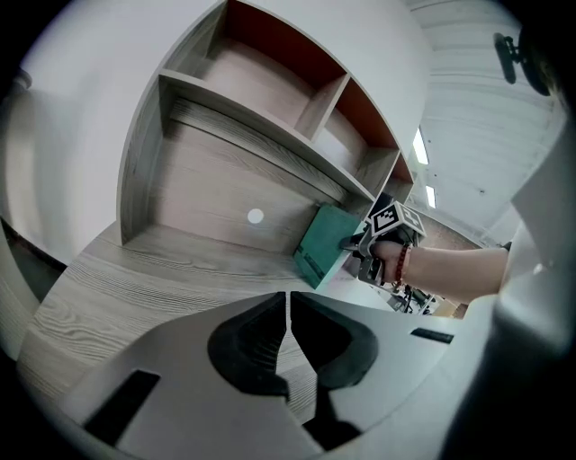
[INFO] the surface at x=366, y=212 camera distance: 41.9 centimeters
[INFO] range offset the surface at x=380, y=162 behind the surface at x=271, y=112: 11.3 centimeters
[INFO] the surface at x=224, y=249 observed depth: 37.4 centimeters
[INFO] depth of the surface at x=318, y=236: 45.8 centimeters
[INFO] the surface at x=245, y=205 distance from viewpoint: 38.7 centimeters
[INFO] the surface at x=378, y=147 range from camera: 41.7 centimeters
